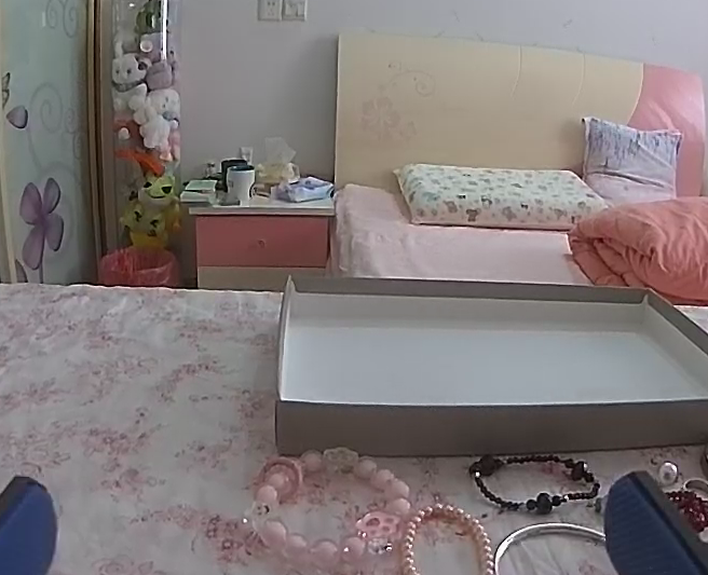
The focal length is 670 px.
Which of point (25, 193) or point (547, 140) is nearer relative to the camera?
point (25, 193)

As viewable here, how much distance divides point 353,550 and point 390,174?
2.129 meters

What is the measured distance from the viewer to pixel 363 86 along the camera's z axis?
88.44 inches

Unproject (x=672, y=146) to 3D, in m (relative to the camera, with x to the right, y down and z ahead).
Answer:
(1.228, -0.546, 2.305)

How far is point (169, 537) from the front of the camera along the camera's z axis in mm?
284

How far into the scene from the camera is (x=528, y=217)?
6.435ft

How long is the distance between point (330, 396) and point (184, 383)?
3.87 inches

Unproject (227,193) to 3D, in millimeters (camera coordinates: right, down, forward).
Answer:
(-420, -313, 2163)

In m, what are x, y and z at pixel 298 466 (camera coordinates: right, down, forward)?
(-0.029, 0.095, 0.342)

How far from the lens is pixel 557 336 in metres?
0.525

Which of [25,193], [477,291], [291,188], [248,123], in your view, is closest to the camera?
[477,291]

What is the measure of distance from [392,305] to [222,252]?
1.641 metres

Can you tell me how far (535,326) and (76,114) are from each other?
6.498 ft

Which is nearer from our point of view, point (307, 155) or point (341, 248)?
point (341, 248)

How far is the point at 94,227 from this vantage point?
2.335 metres

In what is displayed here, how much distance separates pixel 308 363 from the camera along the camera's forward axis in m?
0.460

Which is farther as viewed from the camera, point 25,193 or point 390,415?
point 25,193

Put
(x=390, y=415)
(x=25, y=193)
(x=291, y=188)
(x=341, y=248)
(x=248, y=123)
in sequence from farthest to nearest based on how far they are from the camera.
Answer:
(x=248, y=123) > (x=291, y=188) > (x=341, y=248) > (x=25, y=193) > (x=390, y=415)

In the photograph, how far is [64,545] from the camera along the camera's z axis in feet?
0.880

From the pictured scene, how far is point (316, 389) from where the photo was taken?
0.422 meters

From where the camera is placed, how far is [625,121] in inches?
92.11

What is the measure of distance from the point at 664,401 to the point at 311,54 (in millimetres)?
2130

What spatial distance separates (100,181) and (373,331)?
2107 millimetres
